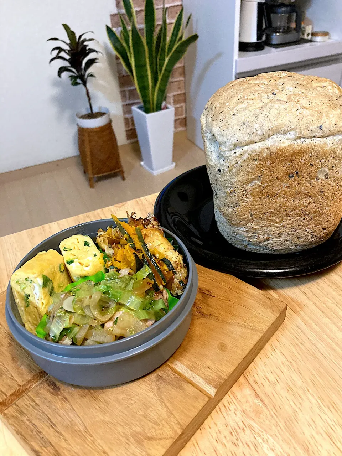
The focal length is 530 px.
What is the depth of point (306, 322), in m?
0.46
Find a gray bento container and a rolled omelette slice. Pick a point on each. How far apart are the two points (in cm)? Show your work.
Gray bento container: pixel (110, 353), depth ≈ 37.4 cm
Rolled omelette slice: pixel (37, 285), depth ≈ 41.1 cm
Offset in the image plane ≈ 7.6 cm
Depth offset = 41.1 - 37.4 = 3.7 cm
Straight-line distance = sqrt(offset in the image plane^2 + depth offset^2) = sqrt(7.6^2 + 3.7^2) = 8.5 cm
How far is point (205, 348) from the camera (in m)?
0.42
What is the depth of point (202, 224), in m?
0.55
